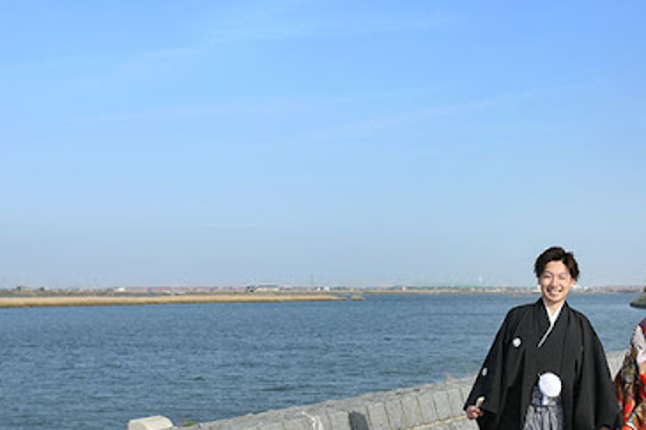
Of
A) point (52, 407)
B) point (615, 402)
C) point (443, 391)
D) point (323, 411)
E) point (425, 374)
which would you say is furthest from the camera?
point (425, 374)

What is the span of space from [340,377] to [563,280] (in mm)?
31654

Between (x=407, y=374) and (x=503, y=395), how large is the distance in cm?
3301

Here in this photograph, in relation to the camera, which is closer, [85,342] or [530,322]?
[530,322]

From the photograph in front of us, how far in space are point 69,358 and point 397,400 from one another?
153 ft

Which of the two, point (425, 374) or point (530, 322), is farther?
point (425, 374)

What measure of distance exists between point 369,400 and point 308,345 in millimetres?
49729

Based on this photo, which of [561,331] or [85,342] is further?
[85,342]

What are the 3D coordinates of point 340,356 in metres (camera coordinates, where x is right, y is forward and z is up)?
(0.95, 47.31, -7.59)

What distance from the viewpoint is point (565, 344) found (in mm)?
4931

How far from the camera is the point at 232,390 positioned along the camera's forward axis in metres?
33.7

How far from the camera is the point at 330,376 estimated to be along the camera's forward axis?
37200 millimetres

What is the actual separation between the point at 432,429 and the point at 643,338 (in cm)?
269

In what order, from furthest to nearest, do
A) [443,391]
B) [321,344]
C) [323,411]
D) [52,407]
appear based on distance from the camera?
[321,344], [52,407], [443,391], [323,411]

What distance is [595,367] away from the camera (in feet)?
16.1

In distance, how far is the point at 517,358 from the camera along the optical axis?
4.98m

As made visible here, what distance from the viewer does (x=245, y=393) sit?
32.1 m

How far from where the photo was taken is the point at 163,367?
4383cm

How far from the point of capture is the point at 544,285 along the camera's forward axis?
4.96 meters

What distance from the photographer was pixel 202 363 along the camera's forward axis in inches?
1785

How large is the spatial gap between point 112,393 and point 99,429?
856 centimetres

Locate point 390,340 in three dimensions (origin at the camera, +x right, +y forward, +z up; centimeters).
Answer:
(466, 6112, -872)

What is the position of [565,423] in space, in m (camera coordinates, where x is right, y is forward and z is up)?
(1.36, 4.89, -1.17)
